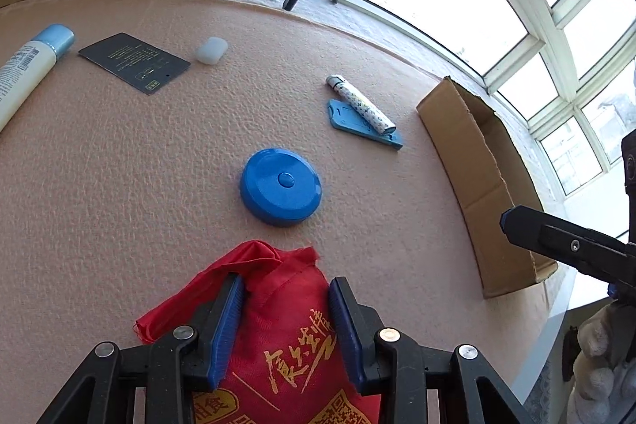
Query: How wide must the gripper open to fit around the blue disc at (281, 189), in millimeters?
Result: 49 mm
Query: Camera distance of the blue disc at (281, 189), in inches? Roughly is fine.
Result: 6 in
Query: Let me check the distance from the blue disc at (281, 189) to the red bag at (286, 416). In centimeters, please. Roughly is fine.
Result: 12 cm
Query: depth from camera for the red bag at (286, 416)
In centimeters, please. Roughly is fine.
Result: 8 cm
